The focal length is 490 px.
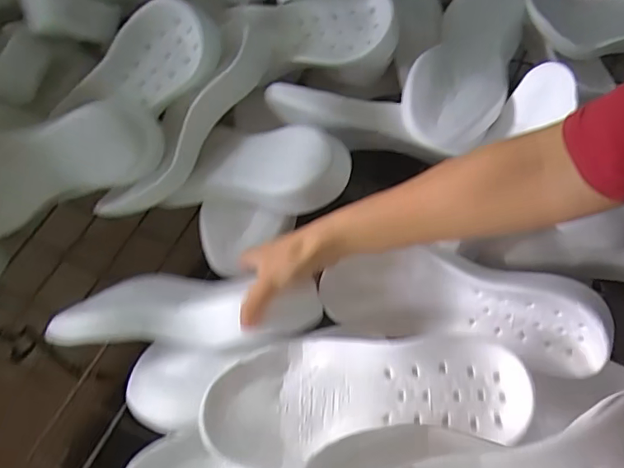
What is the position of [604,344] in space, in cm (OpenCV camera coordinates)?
(25.8, 9.8, 39.9)

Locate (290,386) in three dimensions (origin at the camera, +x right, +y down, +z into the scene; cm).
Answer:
(-1.8, 14.4, 47.4)

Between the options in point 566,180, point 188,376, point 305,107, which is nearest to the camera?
point 566,180

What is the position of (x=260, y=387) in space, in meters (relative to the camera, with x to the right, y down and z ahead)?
(-0.046, 0.145, 0.476)

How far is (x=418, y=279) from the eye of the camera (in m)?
0.528

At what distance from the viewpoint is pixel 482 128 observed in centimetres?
53.8

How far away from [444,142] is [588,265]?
20.8 cm

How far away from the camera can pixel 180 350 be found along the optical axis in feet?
1.738

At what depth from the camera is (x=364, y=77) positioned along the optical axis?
62.1 cm

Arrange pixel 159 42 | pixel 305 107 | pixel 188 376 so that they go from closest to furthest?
pixel 188 376 → pixel 305 107 → pixel 159 42

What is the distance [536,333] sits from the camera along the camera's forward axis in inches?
17.79

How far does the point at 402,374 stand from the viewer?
44.7 cm

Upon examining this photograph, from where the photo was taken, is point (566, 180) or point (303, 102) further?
point (303, 102)

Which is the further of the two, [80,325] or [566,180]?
[80,325]

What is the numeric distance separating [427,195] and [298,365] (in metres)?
0.213

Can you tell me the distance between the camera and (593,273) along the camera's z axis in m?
0.489

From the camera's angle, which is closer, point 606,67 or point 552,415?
point 552,415

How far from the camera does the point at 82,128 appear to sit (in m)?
0.598

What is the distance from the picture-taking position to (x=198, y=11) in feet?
1.959

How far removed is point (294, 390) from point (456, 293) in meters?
0.184

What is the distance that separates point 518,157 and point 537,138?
0.019 metres

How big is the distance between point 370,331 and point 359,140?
240mm

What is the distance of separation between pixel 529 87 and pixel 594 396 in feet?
1.082
